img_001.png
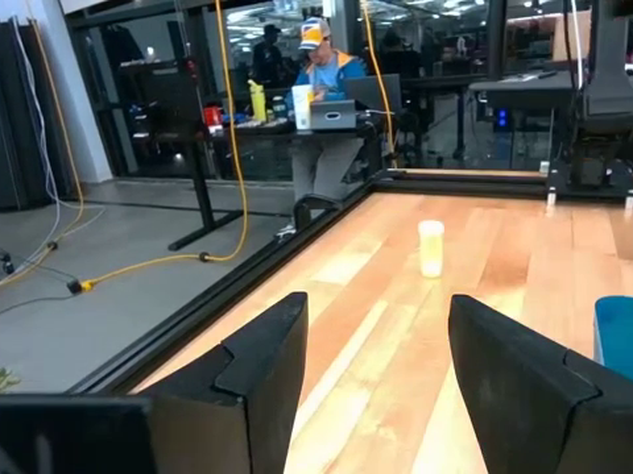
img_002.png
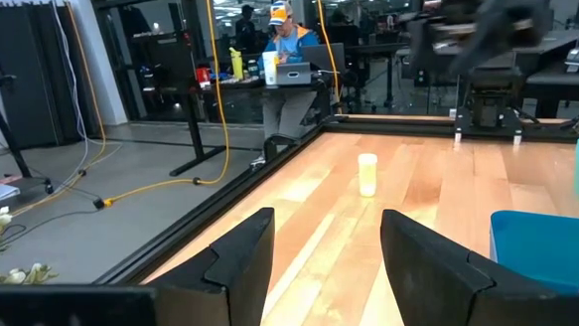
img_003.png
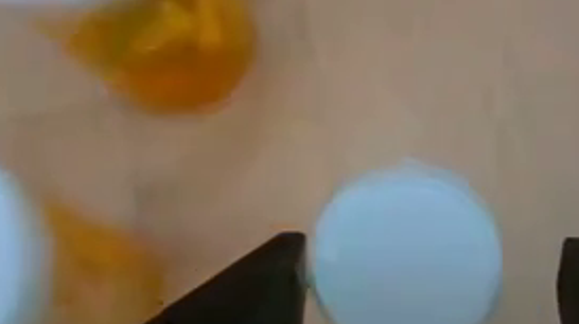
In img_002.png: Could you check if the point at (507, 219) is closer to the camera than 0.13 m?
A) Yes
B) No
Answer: B
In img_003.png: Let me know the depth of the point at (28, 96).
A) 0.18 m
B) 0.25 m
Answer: A
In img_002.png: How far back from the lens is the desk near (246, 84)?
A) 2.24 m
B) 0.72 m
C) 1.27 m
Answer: A
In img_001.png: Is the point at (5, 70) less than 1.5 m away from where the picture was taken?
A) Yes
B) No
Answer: B
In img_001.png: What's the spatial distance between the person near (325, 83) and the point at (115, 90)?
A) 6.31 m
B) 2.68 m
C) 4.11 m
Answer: B
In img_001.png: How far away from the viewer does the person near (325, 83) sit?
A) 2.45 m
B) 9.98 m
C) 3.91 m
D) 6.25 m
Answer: A
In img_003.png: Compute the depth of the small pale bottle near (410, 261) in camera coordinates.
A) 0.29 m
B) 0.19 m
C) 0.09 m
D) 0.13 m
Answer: C
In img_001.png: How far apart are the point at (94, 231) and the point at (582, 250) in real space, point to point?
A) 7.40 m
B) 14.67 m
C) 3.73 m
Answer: C
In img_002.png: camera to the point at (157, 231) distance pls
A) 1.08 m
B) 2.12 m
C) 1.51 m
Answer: B
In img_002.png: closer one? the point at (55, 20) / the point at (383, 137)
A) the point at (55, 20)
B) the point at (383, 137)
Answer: B
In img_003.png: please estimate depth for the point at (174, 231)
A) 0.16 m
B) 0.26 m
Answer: A
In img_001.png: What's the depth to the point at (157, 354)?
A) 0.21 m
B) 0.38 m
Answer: B
